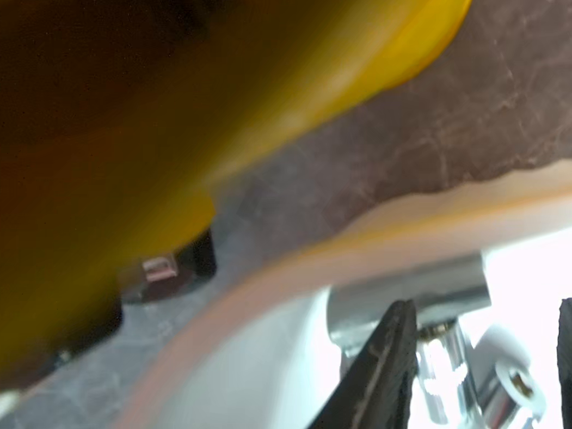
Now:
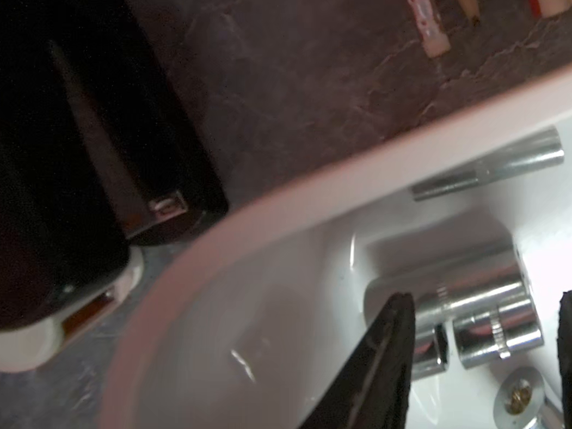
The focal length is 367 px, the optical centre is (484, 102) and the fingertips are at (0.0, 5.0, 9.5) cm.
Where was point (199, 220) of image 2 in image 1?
[187, 283]
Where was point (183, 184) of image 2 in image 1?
[177, 245]
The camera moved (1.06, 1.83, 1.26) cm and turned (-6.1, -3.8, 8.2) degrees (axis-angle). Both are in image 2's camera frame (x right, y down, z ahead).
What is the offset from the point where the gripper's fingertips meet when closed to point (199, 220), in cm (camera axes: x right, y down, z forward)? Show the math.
Same point in image 1: (187, 283)
Lens distortion: small
Without the rotation = (187, 283) rotated by (6.1, 3.8, -8.2) degrees = (261, 264)
Disparity in x = 261 - 199 = 62 px
Pixels from centre = 261 - 484 = -223 px
Depth = (focal length · move right - pixels from centre · move ahead) / disparity = (367 · 1.06 - (-223) · 1.26) / 62 = (389.02 - (-280.98)) / 62 = 670 / 62 = 10.8 cm
Right of the camera ≈ -8.4 cm
Down from the camera ≈ 3.2 cm
From the fingertips = (right, down, depth) - fingertips = (-8.4, 3.2, 10.8) - (0.0, 5.0, 9.5) = (-8.4, -1.8, 1.3) cm
If I closed now, would that point be between the fingertips? no
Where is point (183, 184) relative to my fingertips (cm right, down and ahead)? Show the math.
Same point in image 1: (177, 245)
Lens distortion: small
Without the rotation = (177, 245) rotated by (6.1, 3.8, -8.2) degrees = (245, 233)
Disparity in x = 245 - 183 = 62 px
Pixels from centre = 245 - 484 = -239 px
Depth = (focal length · move right - pixels from centre · move ahead) / disparity = (367 · 1.06 - (-239) · 1.26) / 62 = (389.02 - (-301.14)) / 62 = 690.16 / 62 = 11.1 cm
Right of the camera ≈ -9.2 cm
Down from the camera ≈ 2.3 cm
From the fingertips = (right, down, depth) - fingertips = (-9.2, 2.3, 11.1) - (0.0, 5.0, 9.5) = (-9.2, -2.7, 1.6) cm
If I closed now, would that point be between the fingertips? no
